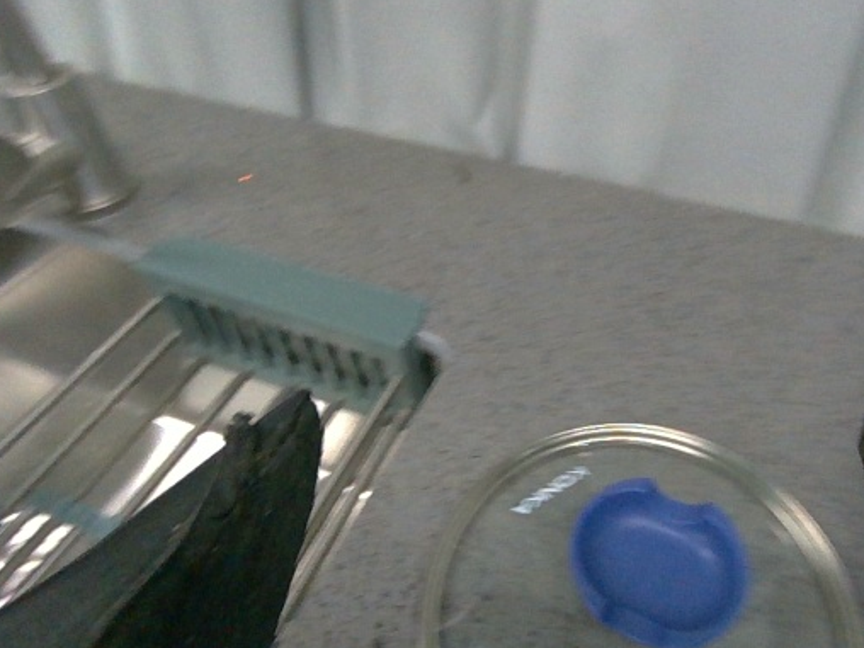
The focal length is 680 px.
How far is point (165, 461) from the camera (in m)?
0.384
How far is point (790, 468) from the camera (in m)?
0.312
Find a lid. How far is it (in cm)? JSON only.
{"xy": [642, 572], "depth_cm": 22.9}
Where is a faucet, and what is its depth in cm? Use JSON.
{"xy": [55, 128], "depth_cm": 42.0}
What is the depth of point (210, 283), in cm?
40.7
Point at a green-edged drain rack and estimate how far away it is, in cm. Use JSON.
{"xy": [283, 327], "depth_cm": 39.8}
